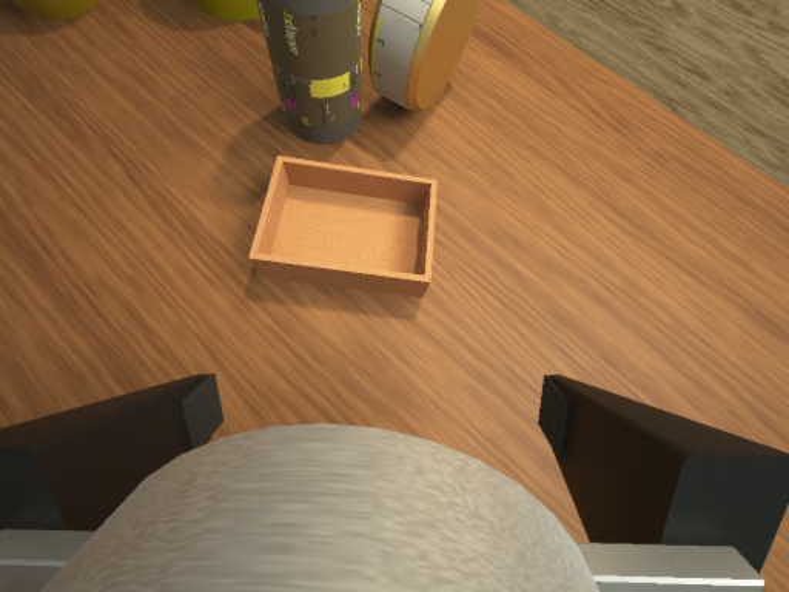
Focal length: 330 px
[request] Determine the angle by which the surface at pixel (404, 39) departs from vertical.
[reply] 23 deg.
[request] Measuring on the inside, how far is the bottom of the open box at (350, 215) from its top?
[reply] 2cm.
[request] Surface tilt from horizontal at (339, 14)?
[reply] 89 deg.
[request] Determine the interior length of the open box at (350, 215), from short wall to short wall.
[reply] 8cm.
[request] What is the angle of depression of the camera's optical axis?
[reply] 69 deg.
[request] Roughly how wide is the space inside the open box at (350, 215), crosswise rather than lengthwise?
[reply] 6cm.
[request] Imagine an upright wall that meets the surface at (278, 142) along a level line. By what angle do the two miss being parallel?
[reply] 90 deg.
